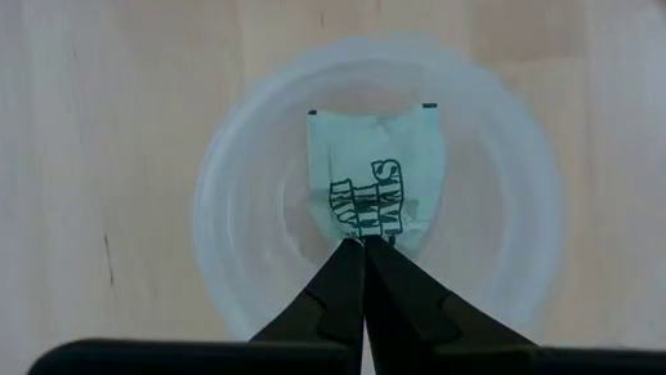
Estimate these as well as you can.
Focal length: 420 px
For this image, determine the depth of pixel <423, 280>. Tell me briefly.
Maybe 0.079 metres.
How far does the camera sit from pixel <156, 137>? Tell me briefly.
I'd estimate 0.167 metres.
What's the depth to pixel <237, 61>? Tell me briefly.
The camera is 0.168 metres from pixel <237, 61>.
Depth check: which is nearer the camera, pixel <124, 150> or pixel <388, 276>? Tell me briefly.
That would be pixel <388, 276>.
Which is the far one, pixel <378, 139> or pixel <58, 43>? Tell me briefly.
Pixel <58, 43>, it's more distant.
distance from pixel <156, 137> to pixel <388, 276>? Tell me briefly.
~0.126 metres
